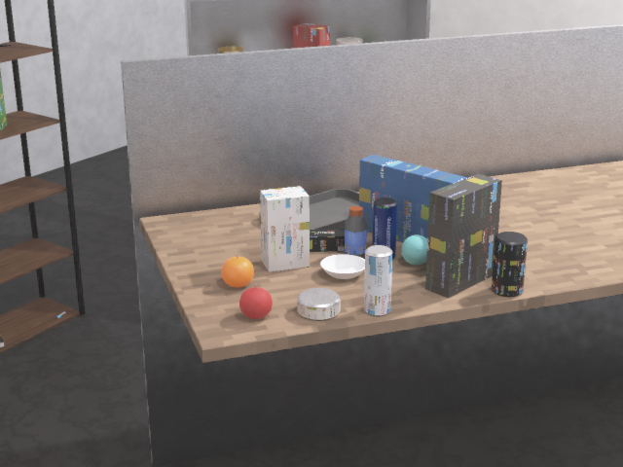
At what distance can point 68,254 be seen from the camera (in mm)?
3537

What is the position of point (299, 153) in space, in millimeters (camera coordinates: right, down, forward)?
(-31, -207, 2573)

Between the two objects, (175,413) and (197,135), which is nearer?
(197,135)

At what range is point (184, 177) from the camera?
8.192 feet

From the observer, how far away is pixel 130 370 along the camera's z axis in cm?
327.5

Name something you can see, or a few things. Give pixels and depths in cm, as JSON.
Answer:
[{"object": "bottle", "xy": [355, 233], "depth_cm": 219.5}]

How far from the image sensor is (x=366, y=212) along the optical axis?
2362mm

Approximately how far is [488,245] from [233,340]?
0.59m

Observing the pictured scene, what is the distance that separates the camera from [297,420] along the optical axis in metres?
2.88

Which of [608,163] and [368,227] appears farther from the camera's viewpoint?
[608,163]

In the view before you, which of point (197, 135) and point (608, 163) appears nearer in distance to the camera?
point (197, 135)

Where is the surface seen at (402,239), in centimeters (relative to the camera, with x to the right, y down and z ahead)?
(21.1, 1.5, 231.4)

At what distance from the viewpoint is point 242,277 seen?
2.06 m

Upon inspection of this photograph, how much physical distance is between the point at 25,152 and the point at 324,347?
56.02 inches

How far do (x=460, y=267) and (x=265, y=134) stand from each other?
0.71 m

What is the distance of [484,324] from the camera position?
2965 mm

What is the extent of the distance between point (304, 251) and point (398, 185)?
0.28m

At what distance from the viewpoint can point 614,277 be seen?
213.4 centimetres
